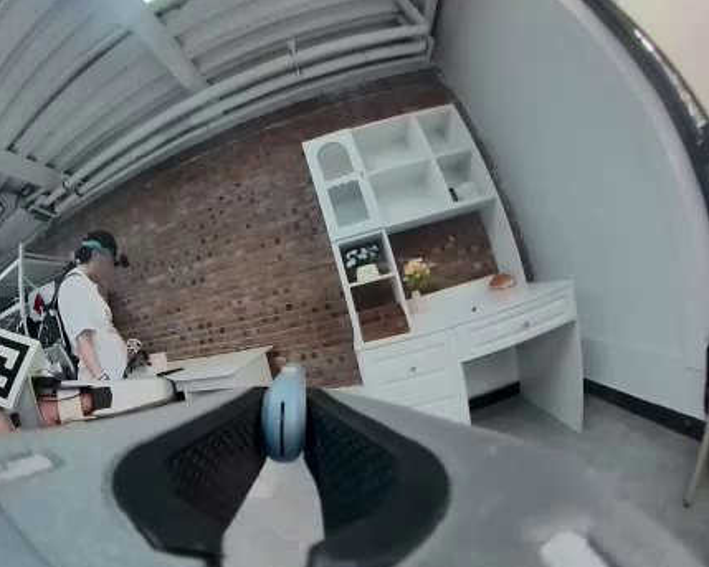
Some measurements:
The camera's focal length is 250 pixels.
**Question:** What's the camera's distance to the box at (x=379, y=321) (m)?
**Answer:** 1.05 m, roughly.

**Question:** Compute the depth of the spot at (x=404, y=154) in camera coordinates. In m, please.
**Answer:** Around 1.61 m.

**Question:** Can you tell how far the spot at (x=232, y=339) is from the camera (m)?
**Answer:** Its depth is about 1.64 m.

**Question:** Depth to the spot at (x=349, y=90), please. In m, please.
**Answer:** Maybe 1.72 m.

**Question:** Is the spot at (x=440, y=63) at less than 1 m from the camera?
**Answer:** nope

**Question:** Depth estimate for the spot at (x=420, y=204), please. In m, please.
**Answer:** Its depth is about 1.62 m.

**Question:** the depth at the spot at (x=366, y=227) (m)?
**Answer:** 1.36 m, roughly.

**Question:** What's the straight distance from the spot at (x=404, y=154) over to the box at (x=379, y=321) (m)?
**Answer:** Somewhere around 1.20 m.

